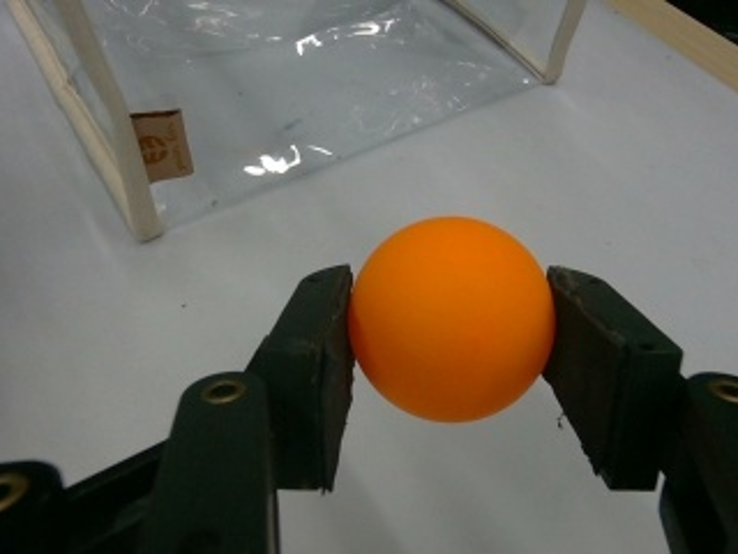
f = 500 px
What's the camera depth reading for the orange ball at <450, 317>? ~2.7 inches
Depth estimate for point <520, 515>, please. ~6.5 inches
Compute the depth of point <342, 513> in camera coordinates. ~6.5 inches
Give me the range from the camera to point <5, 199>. ~9.0 inches
